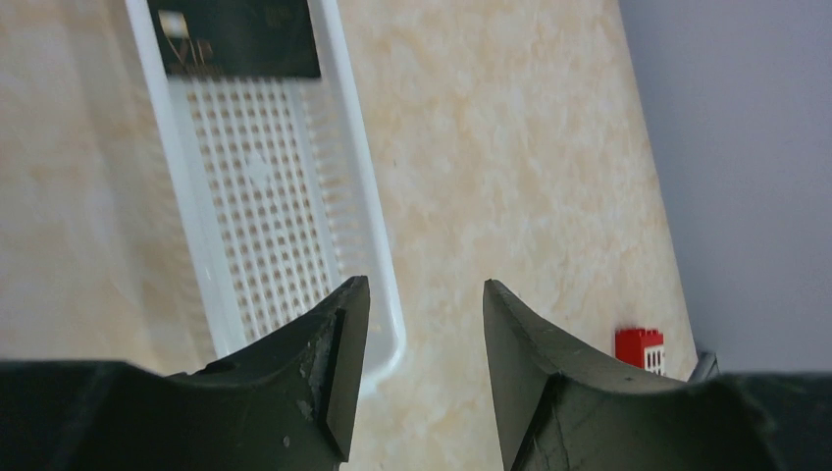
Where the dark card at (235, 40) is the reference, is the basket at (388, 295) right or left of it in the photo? Right
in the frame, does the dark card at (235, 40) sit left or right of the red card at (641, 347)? Left
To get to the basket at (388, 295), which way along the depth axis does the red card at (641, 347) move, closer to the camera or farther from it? Closer
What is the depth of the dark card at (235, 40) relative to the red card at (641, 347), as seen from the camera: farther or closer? Closer
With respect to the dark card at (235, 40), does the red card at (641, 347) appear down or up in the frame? Down
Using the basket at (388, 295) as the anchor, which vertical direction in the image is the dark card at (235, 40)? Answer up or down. Up
